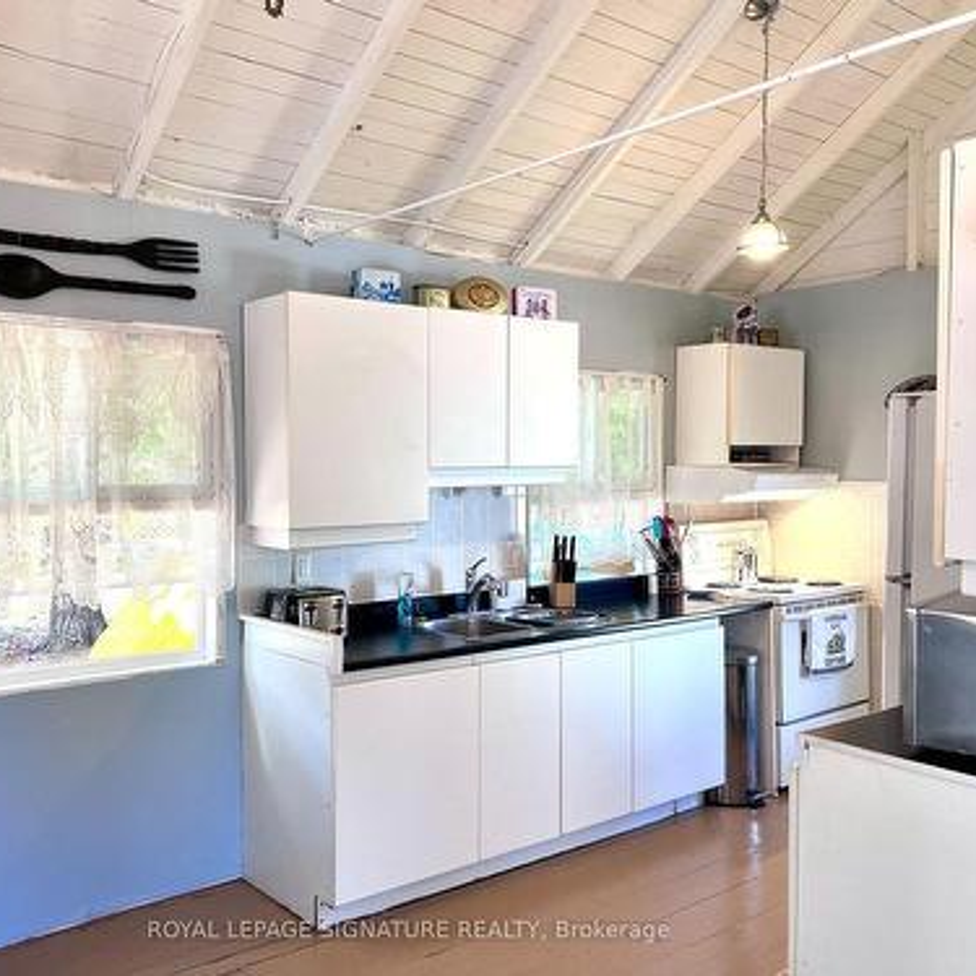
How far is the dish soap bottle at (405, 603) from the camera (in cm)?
393.8
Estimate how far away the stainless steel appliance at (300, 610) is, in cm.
345.3
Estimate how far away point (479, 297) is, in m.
3.90
